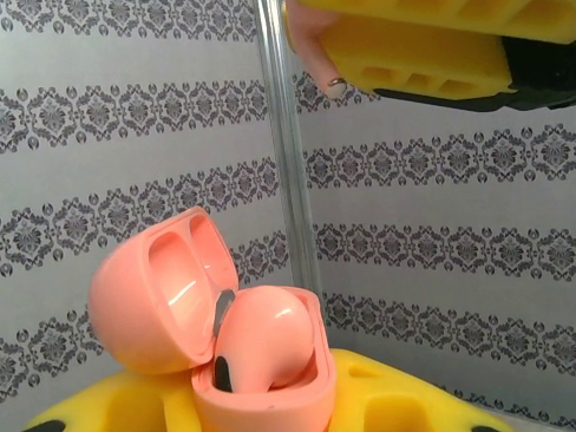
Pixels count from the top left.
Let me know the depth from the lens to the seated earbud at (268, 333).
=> 0.067 meters.
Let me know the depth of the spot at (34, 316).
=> 0.525 meters.
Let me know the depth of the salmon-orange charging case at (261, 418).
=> 0.059 meters.
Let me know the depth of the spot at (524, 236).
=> 0.635 meters.
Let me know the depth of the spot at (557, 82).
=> 0.127 meters.
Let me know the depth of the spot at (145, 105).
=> 0.637 meters.
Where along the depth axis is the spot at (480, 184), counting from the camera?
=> 0.654 meters.
